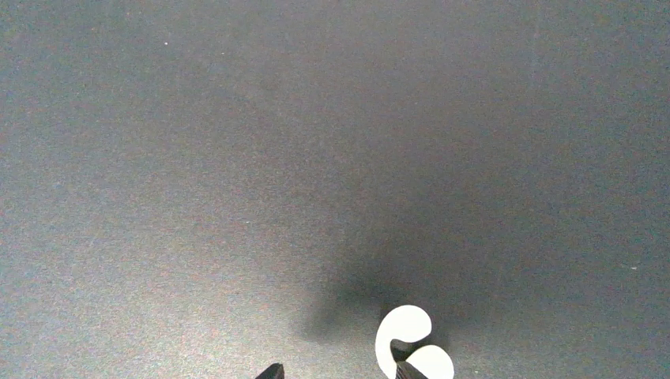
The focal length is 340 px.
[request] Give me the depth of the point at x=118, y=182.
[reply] around 13.7 centimetres
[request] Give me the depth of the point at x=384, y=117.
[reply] around 12.8 centimetres
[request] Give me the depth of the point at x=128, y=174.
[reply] around 13.7 centimetres
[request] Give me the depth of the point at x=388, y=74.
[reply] around 12.9 centimetres
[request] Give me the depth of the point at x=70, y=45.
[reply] around 14.4 centimetres
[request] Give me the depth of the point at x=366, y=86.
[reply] around 12.9 centimetres
